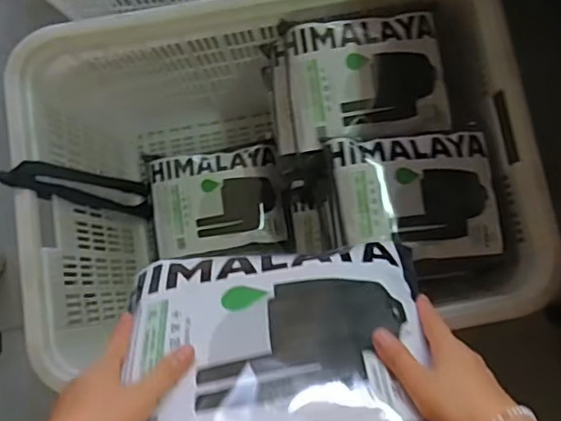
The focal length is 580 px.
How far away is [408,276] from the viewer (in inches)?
21.51

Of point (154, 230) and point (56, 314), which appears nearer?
point (56, 314)

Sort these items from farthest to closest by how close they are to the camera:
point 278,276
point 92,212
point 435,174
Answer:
point 92,212
point 435,174
point 278,276

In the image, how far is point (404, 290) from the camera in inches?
20.49

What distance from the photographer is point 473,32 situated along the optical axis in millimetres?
944

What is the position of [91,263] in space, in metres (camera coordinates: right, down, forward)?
(-0.339, 0.094, 1.089)

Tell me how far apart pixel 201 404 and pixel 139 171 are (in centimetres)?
92.3

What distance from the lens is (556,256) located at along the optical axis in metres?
0.817

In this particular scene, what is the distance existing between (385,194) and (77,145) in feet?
1.915

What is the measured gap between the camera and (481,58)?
0.934m

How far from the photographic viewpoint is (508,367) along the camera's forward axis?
51.66 inches

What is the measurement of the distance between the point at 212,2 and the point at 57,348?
23.88 inches

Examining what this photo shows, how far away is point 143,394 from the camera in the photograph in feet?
1.464

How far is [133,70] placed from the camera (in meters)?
1.302

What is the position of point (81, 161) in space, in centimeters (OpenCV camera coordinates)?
(-36.6, -9.4, 110.8)

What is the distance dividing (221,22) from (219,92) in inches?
11.92

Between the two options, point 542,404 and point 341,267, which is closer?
point 341,267

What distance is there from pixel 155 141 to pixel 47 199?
1.207 feet

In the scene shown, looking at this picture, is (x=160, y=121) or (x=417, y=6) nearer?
(x=417, y=6)

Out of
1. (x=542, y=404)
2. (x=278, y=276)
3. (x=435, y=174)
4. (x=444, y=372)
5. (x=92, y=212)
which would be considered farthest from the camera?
(x=542, y=404)

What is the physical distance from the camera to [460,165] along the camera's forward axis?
91.9cm

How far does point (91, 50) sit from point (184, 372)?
707 millimetres

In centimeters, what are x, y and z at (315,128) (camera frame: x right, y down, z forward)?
(5.9, -13.7, 94.9)
